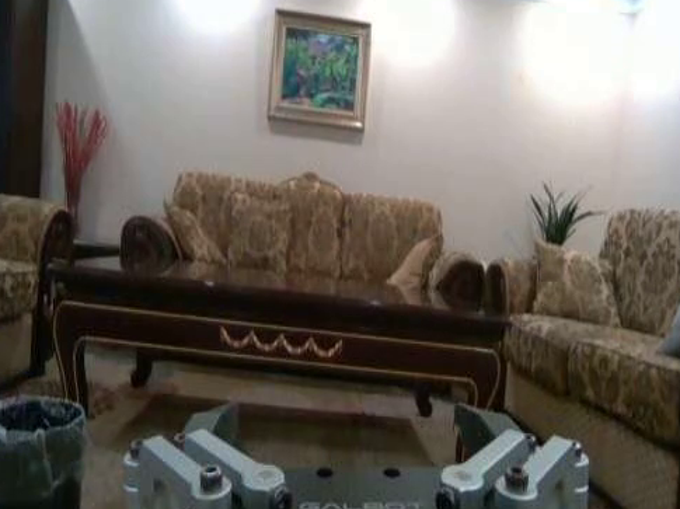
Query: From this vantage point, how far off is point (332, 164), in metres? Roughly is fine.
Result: About 3.66 m.
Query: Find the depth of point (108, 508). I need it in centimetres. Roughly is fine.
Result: About 131 cm.
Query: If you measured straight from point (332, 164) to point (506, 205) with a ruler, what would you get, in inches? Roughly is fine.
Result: About 57 in.
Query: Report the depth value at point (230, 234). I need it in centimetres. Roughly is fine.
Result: About 316 cm.
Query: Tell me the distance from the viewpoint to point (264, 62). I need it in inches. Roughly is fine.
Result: About 142 in.
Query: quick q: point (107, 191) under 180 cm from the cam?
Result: No.
